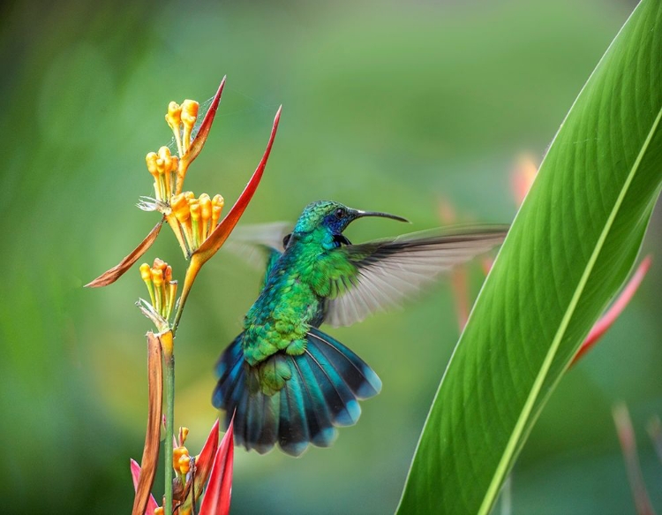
the hummingbird @ [310, 296] depth from viewpoint = 37 cm
